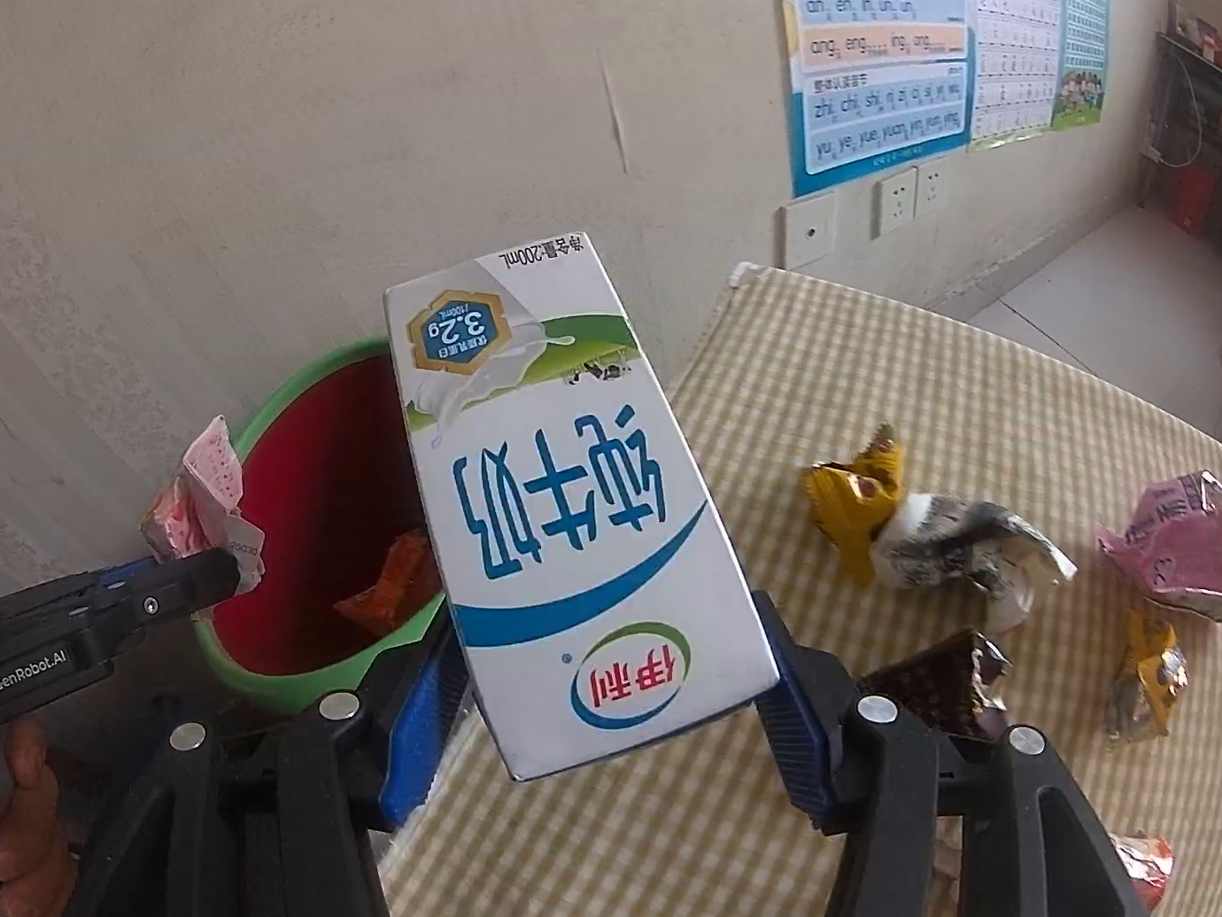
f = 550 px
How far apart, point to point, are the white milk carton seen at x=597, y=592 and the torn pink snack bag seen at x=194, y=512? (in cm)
17

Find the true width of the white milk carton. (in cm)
5

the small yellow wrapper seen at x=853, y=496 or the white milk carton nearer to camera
white milk carton

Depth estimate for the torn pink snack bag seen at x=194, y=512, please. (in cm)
16

